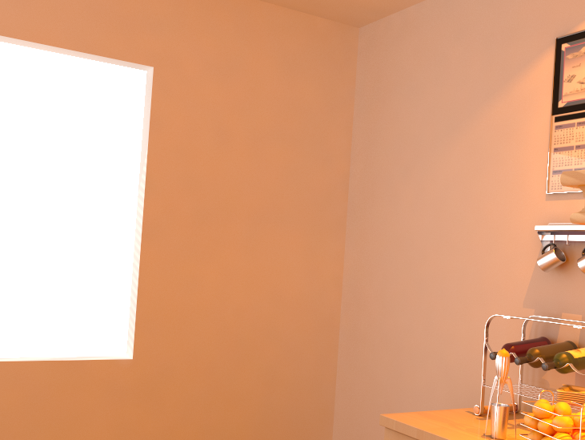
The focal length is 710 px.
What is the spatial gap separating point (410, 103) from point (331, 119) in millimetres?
513

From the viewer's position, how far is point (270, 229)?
12.0 feet

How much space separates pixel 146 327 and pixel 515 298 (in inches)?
65.5

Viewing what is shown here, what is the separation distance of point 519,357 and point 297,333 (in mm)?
1536

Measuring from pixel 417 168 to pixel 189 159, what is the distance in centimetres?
110

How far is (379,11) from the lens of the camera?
3664 mm

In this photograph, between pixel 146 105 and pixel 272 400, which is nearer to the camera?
pixel 146 105

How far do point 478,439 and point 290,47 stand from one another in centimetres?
227

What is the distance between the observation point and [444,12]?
10.9 feet

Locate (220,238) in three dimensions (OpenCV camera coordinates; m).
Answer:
(-0.35, 0.09, 3.51)

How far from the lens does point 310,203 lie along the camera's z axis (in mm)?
3768

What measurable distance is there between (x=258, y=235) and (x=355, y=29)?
1.28m

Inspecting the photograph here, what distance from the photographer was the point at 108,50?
10.7 ft

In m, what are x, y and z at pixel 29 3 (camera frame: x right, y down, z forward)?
(-1.12, -0.92, 3.08)

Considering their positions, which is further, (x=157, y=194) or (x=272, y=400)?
(x=272, y=400)

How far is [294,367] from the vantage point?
12.2ft

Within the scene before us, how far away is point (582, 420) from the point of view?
2.00m

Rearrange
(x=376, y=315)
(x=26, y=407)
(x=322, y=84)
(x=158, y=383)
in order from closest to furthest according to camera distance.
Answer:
(x=26, y=407) → (x=158, y=383) → (x=376, y=315) → (x=322, y=84)

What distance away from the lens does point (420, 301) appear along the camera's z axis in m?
3.30

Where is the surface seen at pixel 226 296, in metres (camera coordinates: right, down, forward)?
(-0.33, 0.38, 3.52)

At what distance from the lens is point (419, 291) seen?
10.8 ft

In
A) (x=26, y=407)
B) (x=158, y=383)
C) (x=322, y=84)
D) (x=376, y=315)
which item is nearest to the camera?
(x=26, y=407)

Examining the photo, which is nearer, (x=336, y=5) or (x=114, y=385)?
(x=114, y=385)
